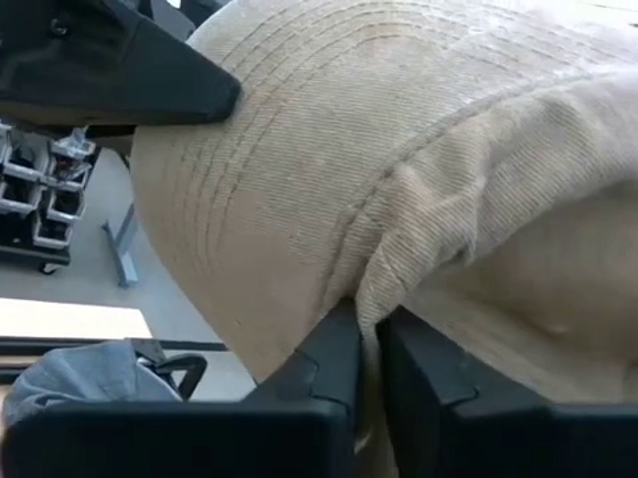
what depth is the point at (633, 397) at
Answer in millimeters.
Its depth is about 127 mm.
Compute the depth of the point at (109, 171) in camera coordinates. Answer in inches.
It's 143.5 in away.
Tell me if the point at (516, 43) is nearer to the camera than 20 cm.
Yes
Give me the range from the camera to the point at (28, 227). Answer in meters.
2.024 m from the camera.
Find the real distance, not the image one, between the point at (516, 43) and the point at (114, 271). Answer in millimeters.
Around 2636 mm, point to point.
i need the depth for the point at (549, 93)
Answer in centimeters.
The camera is 10.3 cm from the point at (549, 93).
